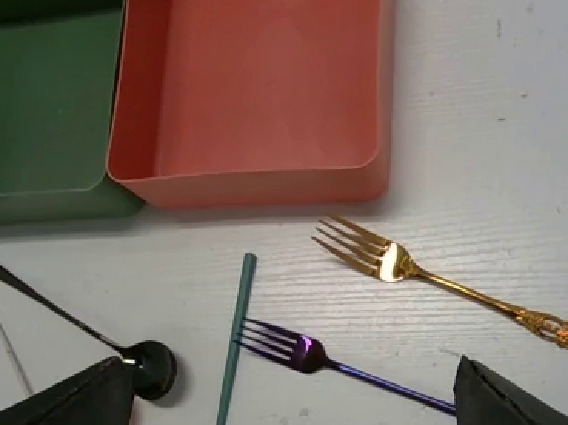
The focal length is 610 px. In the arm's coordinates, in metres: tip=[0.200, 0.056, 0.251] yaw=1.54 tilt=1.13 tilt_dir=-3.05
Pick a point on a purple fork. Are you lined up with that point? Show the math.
Purple fork: at (294, 350)
Spot straight below the gripper: (402, 417)
Gap right in the picture ~ -0.070 m
Gap up in the picture ~ 0.045 m
Picture right, in the arm's axes = (cos(yaw), sin(yaw)) = (cos(1.54), sin(1.54)) = (0.031, 1.000)
Picture up, in the arm's axes = (-sin(yaw), cos(yaw)) = (-1.000, 0.031)
Move = gap right * picture right + gap up * picture up = -0.070 * (0.031, 1.000) + 0.045 * (-1.000, 0.031) = (-0.047, -0.069) m
Goal = tip + move = (0.200, 0.056) + (-0.047, -0.069) = (0.153, -0.013) m
Length of the move = sqrt((-0.047)**2 + (-0.069)**2) = 0.083 m
Lined up (within 0.02 m)? 0.083 >= 0.02, so no
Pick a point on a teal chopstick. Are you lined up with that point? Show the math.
Teal chopstick: at (250, 257)
Spot straight below the gripper: (402, 417)
Gap right in the picture ~ -0.103 m
Gap up in the picture ~ 0.110 m
Picture right, in the arm's axes = (cos(yaw), sin(yaw)) = (cos(1.54), sin(1.54)) = (0.031, 1.000)
Picture up, in the arm's axes = (-sin(yaw), cos(yaw)) = (-1.000, 0.031)
Move = gap right * picture right + gap up * picture up = -0.103 * (0.031, 1.000) + 0.110 * (-1.000, 0.031) = (-0.113, -0.100) m
Goal = tip + move = (0.200, 0.056) + (-0.113, -0.100) = (0.087, -0.044) m
Length of the move = sqrt((-0.113)**2 + (-0.100)**2) = 0.151 m
Lined up (within 0.02 m)? 0.151 >= 0.02, so no
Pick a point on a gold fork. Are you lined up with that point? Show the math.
Gold fork: at (370, 253)
Spot straight below the gripper: (402, 417)
Gap right in the picture ~ -0.018 m
Gap up in the picture ~ 0.108 m
Picture right, in the arm's axes = (cos(yaw), sin(yaw)) = (cos(1.54), sin(1.54)) = (0.031, 1.000)
Picture up, in the arm's axes = (-sin(yaw), cos(yaw)) = (-1.000, 0.031)
Move = gap right * picture right + gap up * picture up = -0.018 * (0.031, 1.000) + 0.108 * (-1.000, 0.031) = (-0.109, -0.015) m
Goal = tip + move = (0.200, 0.056) + (-0.109, -0.015) = (0.091, 0.041) m
Length of the move = sqrt((-0.109)**2 + (-0.015)**2) = 0.110 m
Lined up (within 0.02 m)? 0.110 >= 0.02, so no
